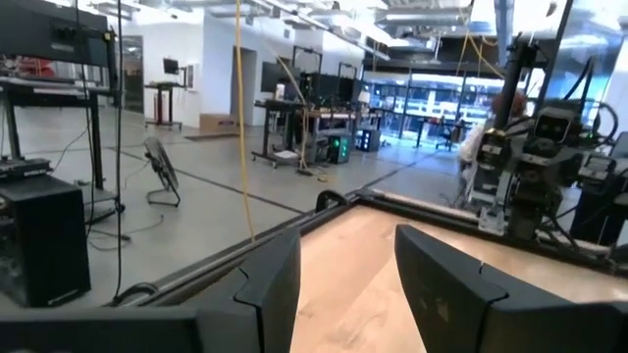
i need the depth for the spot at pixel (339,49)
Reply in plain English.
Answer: Looks like 5.76 metres.
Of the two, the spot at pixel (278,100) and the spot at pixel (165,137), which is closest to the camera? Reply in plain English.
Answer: The spot at pixel (278,100) is closest.
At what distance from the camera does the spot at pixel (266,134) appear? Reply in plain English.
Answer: I'd say 4.88 metres.
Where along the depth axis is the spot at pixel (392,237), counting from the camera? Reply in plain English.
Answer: I'd say 0.61 metres.
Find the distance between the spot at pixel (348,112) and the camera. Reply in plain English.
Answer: 5.42 metres from the camera.
